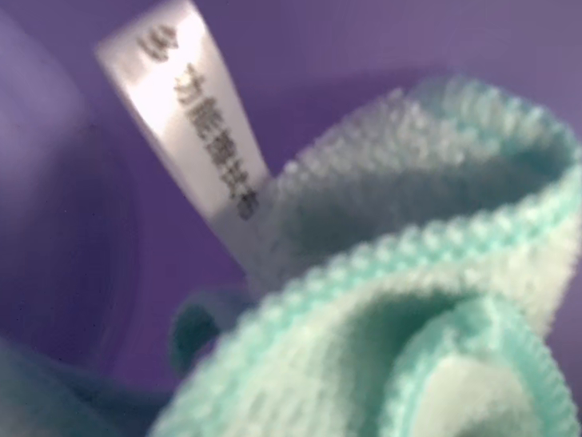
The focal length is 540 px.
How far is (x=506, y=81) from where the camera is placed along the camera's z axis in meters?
0.059

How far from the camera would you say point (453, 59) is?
61mm

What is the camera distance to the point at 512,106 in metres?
0.054

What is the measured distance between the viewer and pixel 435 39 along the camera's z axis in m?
0.062

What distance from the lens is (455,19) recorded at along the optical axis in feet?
0.198

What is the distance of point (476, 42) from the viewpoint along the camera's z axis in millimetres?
60
